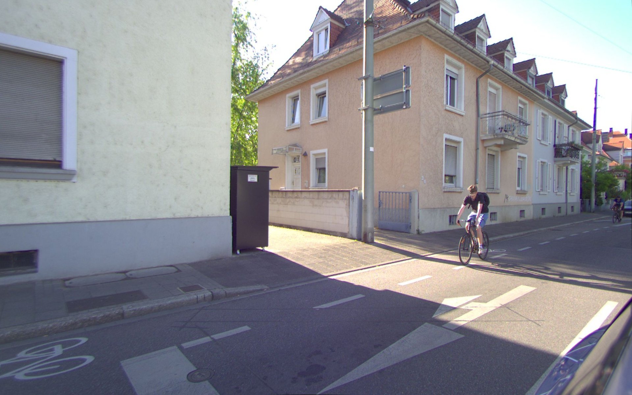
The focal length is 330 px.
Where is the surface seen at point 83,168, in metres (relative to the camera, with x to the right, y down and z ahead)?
(-3.84, -0.41, 5.50)

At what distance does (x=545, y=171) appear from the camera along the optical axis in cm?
2243

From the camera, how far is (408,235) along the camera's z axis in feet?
36.5

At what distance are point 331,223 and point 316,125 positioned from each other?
7252mm

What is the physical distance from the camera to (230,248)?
25.8 ft

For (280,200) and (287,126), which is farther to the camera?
(287,126)

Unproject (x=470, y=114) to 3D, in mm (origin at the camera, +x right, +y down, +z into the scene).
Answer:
(7090, -3418, 14581)

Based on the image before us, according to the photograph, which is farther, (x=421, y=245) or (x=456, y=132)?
(x=456, y=132)

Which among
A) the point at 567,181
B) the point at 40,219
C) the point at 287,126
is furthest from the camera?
the point at 567,181

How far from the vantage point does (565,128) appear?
2489 cm

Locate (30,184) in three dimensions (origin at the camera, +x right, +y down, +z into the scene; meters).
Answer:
(-4.37, -0.14, 5.08)

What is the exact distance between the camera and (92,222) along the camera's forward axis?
554 cm

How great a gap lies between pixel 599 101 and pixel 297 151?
103 feet

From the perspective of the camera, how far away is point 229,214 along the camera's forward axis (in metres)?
7.23

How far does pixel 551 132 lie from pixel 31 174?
27245 millimetres

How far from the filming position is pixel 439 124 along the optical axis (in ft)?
42.3

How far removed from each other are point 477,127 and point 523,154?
675 cm

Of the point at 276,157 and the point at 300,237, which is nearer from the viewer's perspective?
the point at 300,237

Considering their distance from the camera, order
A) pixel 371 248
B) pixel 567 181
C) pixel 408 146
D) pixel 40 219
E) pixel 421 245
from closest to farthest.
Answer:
pixel 40 219, pixel 371 248, pixel 421 245, pixel 408 146, pixel 567 181

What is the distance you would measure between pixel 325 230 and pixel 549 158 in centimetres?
1949

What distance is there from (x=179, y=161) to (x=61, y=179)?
192 cm

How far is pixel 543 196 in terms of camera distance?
21.5m

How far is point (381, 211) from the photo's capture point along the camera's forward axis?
1344 centimetres
